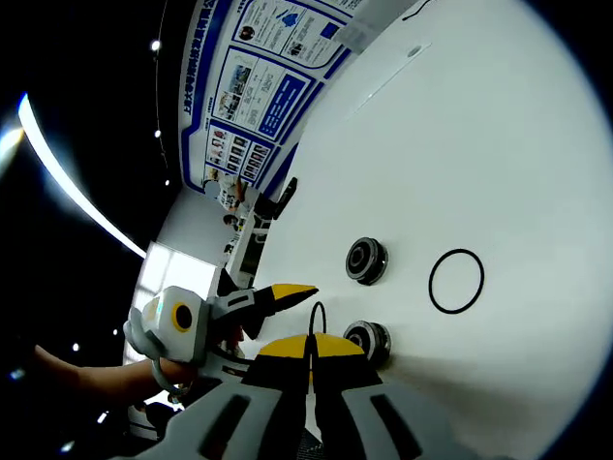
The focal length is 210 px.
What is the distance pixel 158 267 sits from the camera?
3477 mm

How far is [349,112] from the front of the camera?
448 millimetres

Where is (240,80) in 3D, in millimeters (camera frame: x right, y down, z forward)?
(-761, -1722, 1821)

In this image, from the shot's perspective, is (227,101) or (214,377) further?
(227,101)

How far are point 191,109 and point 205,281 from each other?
3257 millimetres

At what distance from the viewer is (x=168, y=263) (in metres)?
3.62

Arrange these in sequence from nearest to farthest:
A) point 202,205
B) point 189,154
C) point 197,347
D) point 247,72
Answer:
point 197,347
point 247,72
point 189,154
point 202,205

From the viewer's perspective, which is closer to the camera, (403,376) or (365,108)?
(403,376)

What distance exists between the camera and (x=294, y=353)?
3.12 inches

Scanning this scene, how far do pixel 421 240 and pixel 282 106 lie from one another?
2503 mm

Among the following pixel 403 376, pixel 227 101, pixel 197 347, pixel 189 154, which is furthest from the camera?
pixel 189 154

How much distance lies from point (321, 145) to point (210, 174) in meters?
3.69

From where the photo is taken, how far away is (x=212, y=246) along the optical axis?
411.1cm

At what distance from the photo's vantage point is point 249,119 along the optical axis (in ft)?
7.74

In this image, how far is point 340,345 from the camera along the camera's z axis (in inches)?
3.40

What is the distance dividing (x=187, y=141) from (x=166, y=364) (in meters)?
3.66

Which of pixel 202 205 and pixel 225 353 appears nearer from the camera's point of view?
pixel 225 353

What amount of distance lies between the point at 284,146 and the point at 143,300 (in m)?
4.08

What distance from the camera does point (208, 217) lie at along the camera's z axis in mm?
4221

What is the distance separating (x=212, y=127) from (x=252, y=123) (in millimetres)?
673

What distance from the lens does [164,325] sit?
134 millimetres

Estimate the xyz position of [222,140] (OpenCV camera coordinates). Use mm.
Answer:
(-1294, -1378, 2769)

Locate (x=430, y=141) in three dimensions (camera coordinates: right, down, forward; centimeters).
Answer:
(12.6, -9.2, 17.0)
